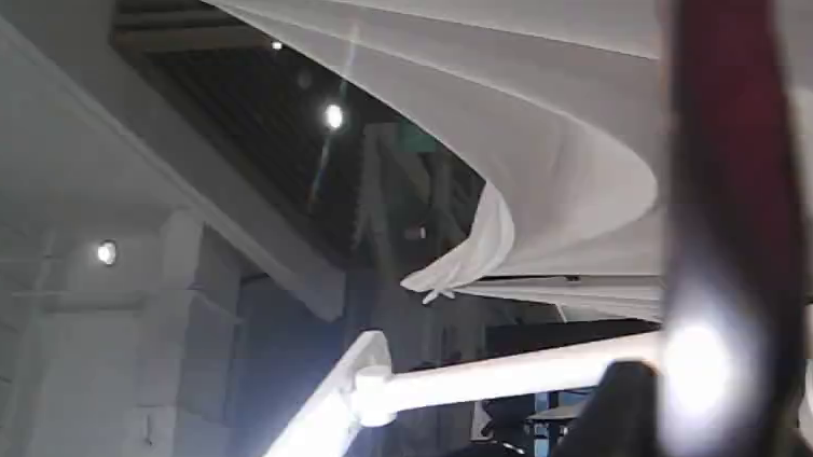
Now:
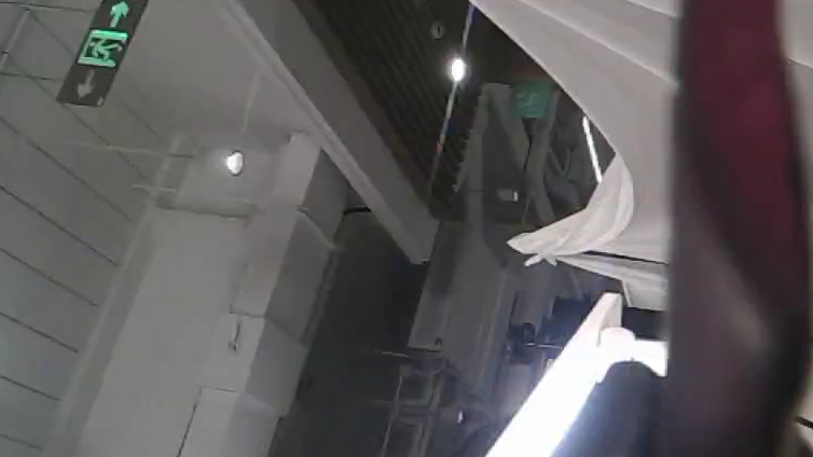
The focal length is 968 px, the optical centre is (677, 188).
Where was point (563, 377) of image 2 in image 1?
[314, 433]
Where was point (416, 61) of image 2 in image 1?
[288, 115]
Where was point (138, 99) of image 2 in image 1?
[2, 205]
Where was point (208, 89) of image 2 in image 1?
[71, 182]
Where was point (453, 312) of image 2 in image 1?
hidden
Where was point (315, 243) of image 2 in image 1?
[216, 319]
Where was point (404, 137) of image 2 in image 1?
[292, 194]
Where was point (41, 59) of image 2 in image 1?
out of view
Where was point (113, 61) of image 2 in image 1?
out of view
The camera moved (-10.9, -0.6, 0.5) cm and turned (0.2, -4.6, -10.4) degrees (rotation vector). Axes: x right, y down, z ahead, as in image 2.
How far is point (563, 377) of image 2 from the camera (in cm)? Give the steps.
Match in image 1: (314, 433)
Lens distortion: small
Corrected for the turn = (314, 433) rotated by (-0.2, 4.6, 10.4) degrees = (363, 369)
Disparity in x = 363 - 563 = -200 px
Pixels from centre = 363 - 677 = -314 px
Depth = (focal length · move right - pixels from centre · move ahead) / disparity = (968 · (-10.9) - (-314) · 0.5) / (-200) = (-10551.2 - (-157)) / (-200) = -10394.2 / (-200) = 52.0 cm
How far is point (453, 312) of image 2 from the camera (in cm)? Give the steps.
Match in image 1: hidden, so can't triangulate
Estimated depth ≈ 606.5 cm
